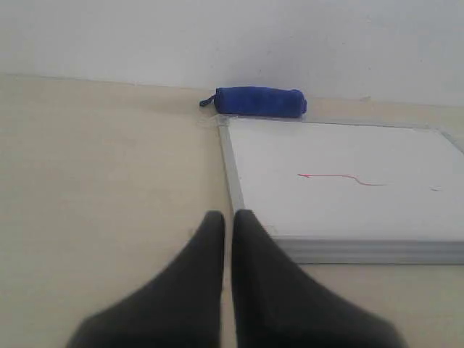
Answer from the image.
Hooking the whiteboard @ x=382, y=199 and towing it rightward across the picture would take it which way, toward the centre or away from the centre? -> Away from the centre.
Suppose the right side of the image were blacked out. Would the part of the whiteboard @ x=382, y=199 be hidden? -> Yes.
